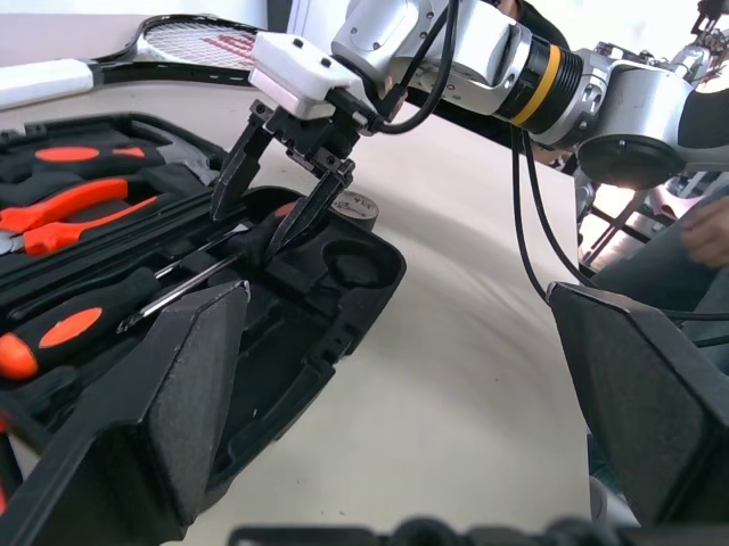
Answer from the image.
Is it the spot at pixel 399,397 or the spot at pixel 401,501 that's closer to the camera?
spot at pixel 401,501

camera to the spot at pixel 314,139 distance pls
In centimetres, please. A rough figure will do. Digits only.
26

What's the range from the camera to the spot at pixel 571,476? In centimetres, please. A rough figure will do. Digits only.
25

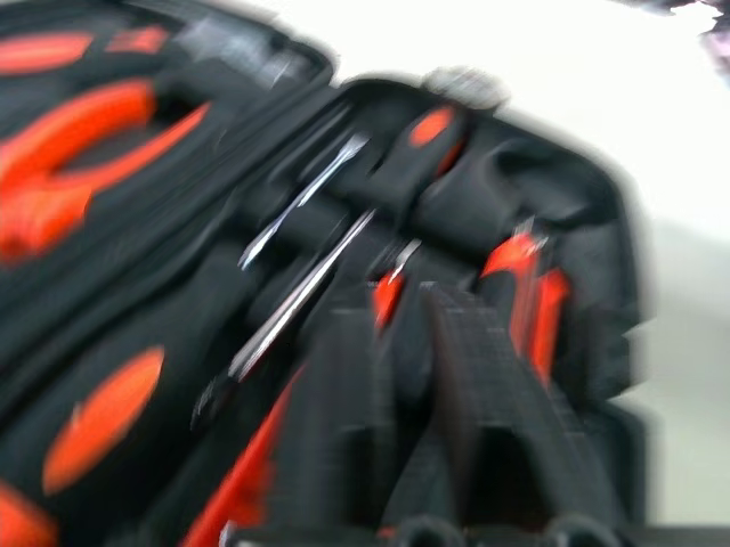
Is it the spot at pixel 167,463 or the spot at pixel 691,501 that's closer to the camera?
spot at pixel 167,463

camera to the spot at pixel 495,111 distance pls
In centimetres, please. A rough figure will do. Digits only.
19

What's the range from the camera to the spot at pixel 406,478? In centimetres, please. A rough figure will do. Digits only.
8

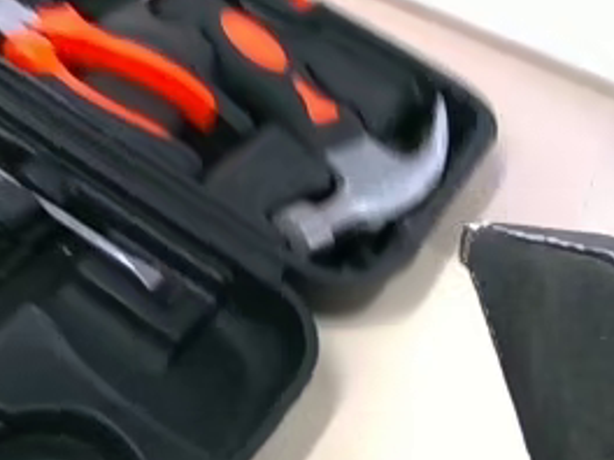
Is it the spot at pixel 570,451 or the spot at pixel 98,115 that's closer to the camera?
spot at pixel 570,451

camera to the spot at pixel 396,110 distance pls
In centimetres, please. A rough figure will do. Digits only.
36

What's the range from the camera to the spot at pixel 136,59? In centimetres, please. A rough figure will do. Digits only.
35

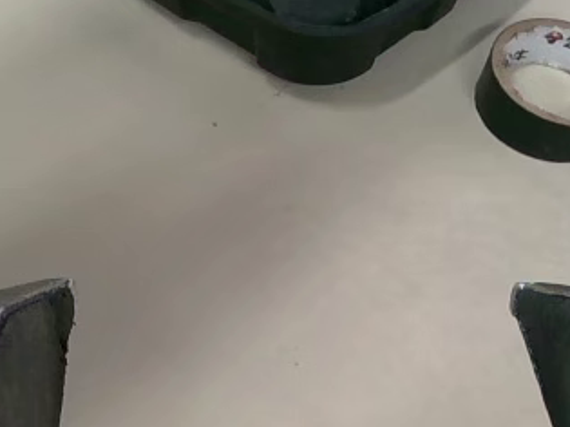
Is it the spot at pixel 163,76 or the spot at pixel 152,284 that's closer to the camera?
spot at pixel 152,284

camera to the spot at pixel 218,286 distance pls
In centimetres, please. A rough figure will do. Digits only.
20

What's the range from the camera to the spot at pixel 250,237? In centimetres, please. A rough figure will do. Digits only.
22

